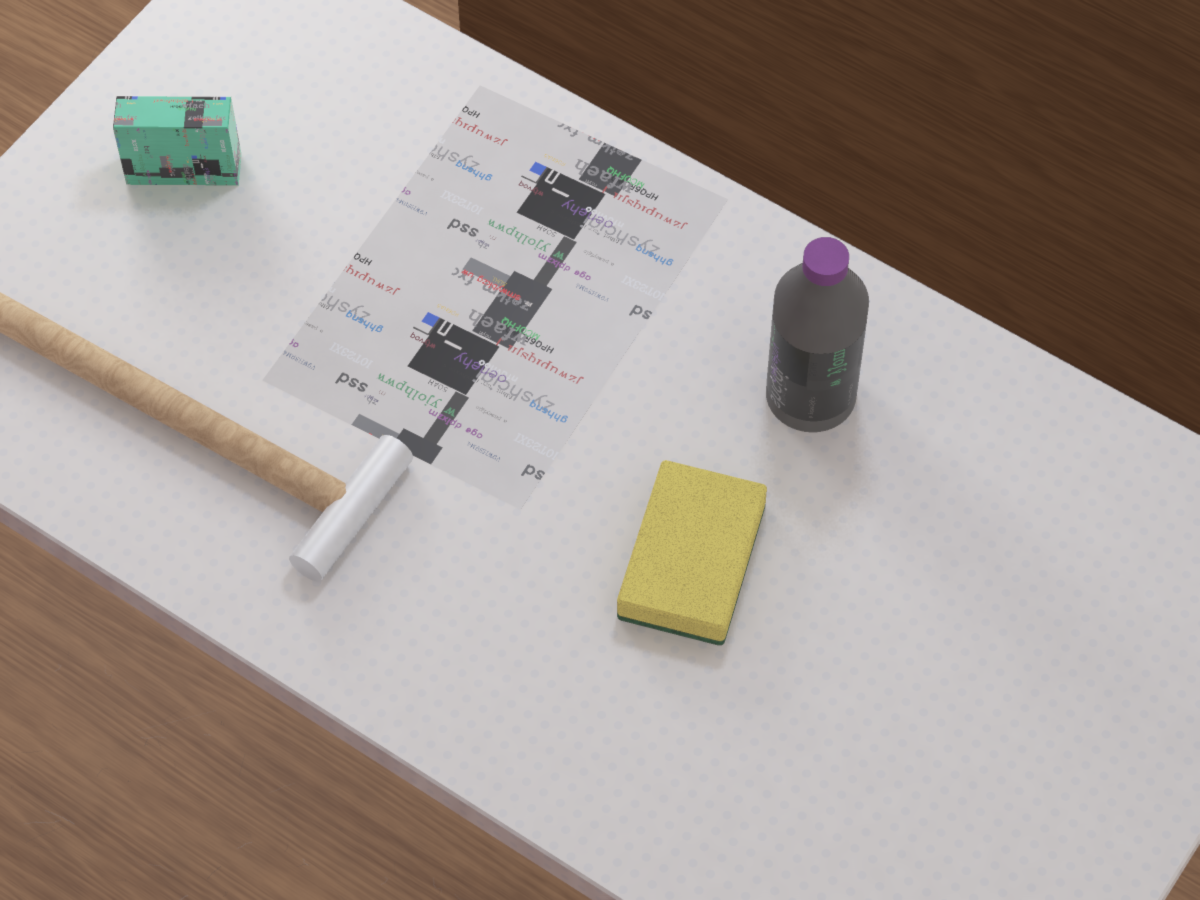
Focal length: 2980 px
Q1. Range to the bottle located at (x=817, y=339)? (in feet) Use a full sentence.
A1. In this image, the depth of the bottle located at (x=817, y=339) is roughly 6.4 feet.

Q2. How far off is the box located at (x=177, y=140) from whoever took this picture? (in feet) Use a full sentence.
A2. The image puts the box located at (x=177, y=140) at a depth of 7.0 feet.

Q3. From the camera, how far is the hammer located at (x=226, y=438)? (in feet) Use a full sentence.
A3. The depth of the hammer located at (x=226, y=438) is 6.7 feet.

Q4. Please tell me the depth of the sponge located at (x=692, y=552) as seen from the camera. (in feet) Use a full sentence.
A4. The distance from the camera to the sponge located at (x=692, y=552) is 6.5 feet.

Q5. How far is the point at (x=599, y=358) from me, looking through this camera? (in feet) Use a full sentence.
A5. The image puts the point at (x=599, y=358) at a depth of 6.9 feet.

Q6. Could you check if the point at (x=436, y=586) is closer to the camera than 10 feet? Return a boolean.
A6. true

